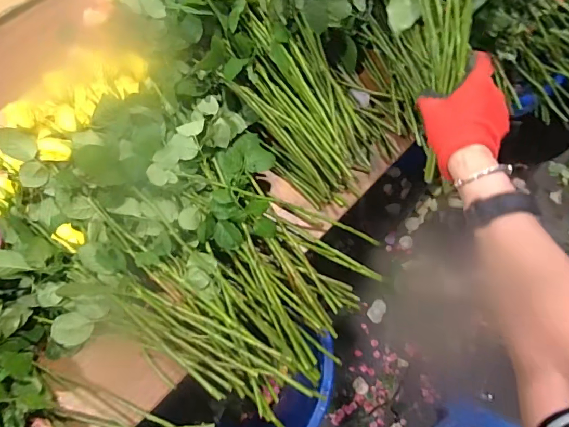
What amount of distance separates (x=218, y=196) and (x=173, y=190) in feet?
0.214

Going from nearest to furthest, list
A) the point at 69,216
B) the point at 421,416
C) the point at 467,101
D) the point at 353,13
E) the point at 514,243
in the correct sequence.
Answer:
the point at 514,243 → the point at 467,101 → the point at 69,216 → the point at 353,13 → the point at 421,416

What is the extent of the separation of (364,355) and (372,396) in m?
0.133

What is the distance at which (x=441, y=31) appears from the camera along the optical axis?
0.470 metres

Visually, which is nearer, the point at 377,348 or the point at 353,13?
the point at 353,13

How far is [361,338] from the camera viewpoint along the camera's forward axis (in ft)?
4.555

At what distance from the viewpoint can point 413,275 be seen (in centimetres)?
148.4

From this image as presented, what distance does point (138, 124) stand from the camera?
584 millimetres

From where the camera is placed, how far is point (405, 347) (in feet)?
4.808

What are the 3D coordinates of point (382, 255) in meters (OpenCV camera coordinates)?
(0.353, 0.151, 1.513)

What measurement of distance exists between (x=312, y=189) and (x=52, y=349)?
48.2 centimetres

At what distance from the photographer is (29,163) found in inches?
21.92

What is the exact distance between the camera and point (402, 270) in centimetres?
150.0

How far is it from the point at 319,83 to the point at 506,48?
1.347 feet

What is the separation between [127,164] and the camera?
558 millimetres

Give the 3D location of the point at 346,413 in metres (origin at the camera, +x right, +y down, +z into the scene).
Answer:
(0.200, 0.650, 1.347)

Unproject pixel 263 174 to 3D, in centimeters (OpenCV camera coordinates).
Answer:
(-3.8, -6.9, 71.7)

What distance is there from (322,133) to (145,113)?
0.277 m

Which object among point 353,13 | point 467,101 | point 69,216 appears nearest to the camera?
point 467,101

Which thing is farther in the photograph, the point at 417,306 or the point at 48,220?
the point at 417,306

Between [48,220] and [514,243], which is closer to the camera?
[514,243]

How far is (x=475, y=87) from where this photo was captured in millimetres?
464

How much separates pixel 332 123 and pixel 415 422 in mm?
1166
